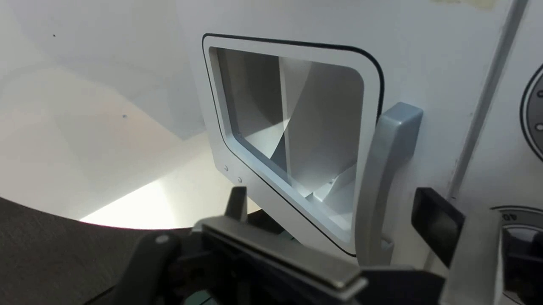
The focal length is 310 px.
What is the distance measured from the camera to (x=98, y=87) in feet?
1.168

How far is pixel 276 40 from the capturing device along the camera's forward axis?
0.221 m

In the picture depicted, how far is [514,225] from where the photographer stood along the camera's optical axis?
0.454 feet

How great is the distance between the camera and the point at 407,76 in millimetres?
149

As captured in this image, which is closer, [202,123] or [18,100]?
[18,100]

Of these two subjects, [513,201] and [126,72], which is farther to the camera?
[126,72]

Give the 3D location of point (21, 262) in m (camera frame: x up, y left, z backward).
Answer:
(-0.386, 0.889, -1.102)

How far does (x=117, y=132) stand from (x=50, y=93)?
85 millimetres

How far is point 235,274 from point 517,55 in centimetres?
12.4

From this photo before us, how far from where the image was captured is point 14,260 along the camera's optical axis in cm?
108.2

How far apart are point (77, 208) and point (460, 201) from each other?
1.412 feet

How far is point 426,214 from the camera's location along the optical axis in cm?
14.8

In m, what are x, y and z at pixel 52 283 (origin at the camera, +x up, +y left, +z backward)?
(-0.506, 0.860, -1.215)

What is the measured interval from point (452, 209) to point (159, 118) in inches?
15.00

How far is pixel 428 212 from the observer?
0.145 m

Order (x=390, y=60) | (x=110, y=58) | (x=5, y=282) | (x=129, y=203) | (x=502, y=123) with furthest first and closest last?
(x=5, y=282) → (x=129, y=203) → (x=110, y=58) → (x=390, y=60) → (x=502, y=123)

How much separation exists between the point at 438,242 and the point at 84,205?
42.1cm

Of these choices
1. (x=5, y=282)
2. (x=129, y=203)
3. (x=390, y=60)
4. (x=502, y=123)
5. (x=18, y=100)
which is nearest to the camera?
(x=502, y=123)

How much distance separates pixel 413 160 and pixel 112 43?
332 mm

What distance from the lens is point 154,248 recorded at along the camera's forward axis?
0.106 meters

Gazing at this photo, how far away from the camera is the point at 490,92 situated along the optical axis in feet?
0.405

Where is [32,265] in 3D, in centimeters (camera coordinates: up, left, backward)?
(-40.4, 87.4, -112.9)

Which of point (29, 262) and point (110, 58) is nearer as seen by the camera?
point (110, 58)
